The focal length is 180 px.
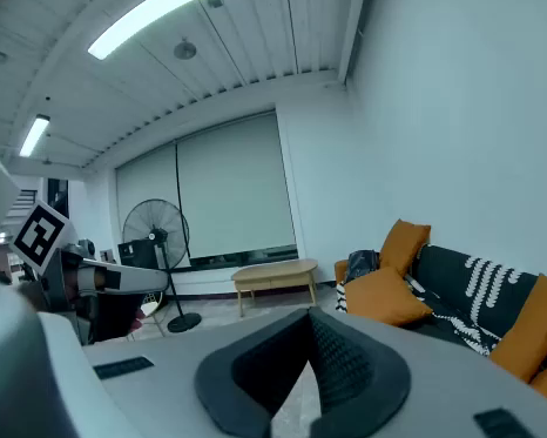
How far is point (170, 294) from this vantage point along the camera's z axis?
8.709ft

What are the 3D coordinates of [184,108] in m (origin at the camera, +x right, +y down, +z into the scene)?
(-1.386, -1.632, 2.388)

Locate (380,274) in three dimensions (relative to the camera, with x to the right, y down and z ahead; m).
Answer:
(0.671, 0.357, 0.962)

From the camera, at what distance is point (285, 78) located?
6.655 ft

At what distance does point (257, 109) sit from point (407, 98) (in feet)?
6.272

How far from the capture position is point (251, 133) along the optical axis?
2.360m

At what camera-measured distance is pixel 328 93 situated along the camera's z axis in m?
1.971

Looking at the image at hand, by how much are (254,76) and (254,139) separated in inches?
32.72

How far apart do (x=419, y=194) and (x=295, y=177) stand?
4.650 feet

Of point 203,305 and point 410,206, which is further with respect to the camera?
point 203,305

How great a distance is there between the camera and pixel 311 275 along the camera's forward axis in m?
1.714

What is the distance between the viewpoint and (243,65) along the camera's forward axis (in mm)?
1742

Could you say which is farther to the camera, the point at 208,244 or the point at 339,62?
the point at 208,244

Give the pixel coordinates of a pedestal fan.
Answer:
[153,236]

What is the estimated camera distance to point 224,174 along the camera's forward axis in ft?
8.128

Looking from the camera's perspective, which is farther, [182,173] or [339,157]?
[182,173]

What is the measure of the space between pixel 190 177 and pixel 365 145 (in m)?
2.479

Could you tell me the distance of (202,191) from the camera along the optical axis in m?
2.586
